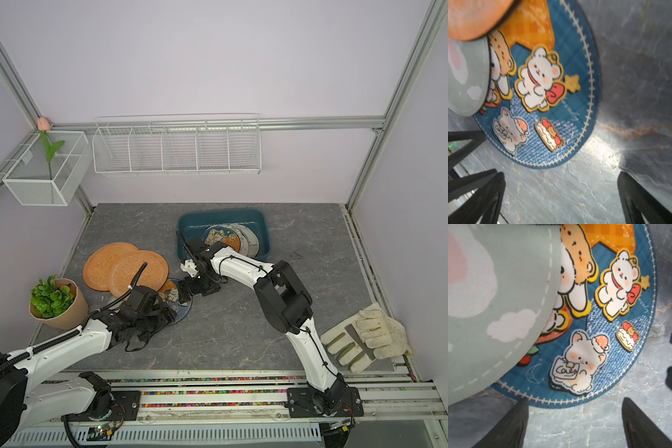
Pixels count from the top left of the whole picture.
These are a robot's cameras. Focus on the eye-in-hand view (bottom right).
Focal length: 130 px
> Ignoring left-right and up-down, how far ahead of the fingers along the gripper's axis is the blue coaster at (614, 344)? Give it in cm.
5 centimeters.
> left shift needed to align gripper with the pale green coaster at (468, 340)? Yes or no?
Yes.
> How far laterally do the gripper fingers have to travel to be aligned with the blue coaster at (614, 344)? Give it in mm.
44 millimeters to the right.
